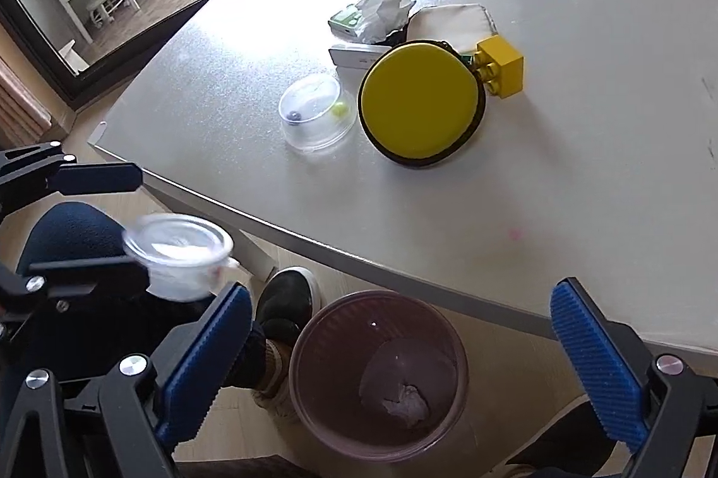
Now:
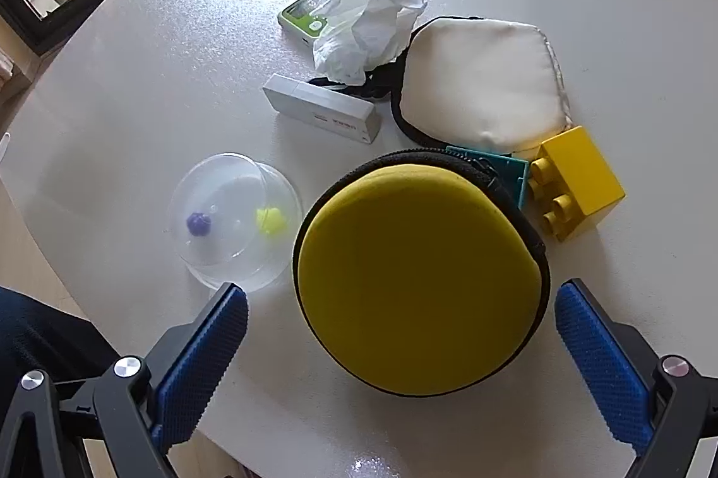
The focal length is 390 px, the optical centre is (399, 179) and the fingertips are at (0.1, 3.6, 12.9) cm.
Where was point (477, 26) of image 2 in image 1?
[446, 8]
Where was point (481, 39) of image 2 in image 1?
[448, 13]
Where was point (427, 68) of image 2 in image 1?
[419, 31]
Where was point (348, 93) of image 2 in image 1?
[378, 44]
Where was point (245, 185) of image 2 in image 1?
[323, 95]
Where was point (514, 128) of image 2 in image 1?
[467, 46]
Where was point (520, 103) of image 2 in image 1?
[470, 36]
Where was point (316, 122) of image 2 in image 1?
[360, 65]
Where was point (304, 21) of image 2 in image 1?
[345, 21]
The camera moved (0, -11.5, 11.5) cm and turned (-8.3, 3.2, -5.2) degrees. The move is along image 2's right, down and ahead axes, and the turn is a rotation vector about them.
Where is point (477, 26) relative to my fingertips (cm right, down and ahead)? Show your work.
In image 1: (446, 8)
Lens distortion: too large to triangulate
Depth by eye ≈ 17.9 cm
Right of the camera ≈ 3.9 cm
Down from the camera ≈ -7.6 cm
Offset = (right, down, depth) − fingertips = (3.9, -7.6, 17.9) − (0.1, 3.6, 12.9) = (3.8, -11.2, 5.0) cm
Between the fingers? no
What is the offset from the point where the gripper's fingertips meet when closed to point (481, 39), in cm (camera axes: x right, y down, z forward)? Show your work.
In image 1: (448, 13)
Lens distortion: too large to triangulate
Depth by eye ≈ 17.5 cm
Right of the camera ≈ 3.9 cm
Down from the camera ≈ -6.7 cm
Offset = (right, down, depth) − fingertips = (3.9, -6.7, 17.5) − (0.1, 3.6, 12.9) = (3.8, -10.3, 4.6) cm
Between the fingers? no
